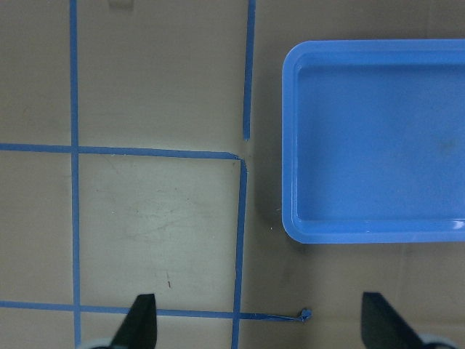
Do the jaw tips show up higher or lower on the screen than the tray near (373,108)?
Lower
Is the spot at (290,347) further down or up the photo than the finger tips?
Down
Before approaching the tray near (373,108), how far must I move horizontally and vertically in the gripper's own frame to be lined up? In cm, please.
Right 17.8cm and up 11.5cm
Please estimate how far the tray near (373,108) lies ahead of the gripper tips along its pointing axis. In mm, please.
322mm
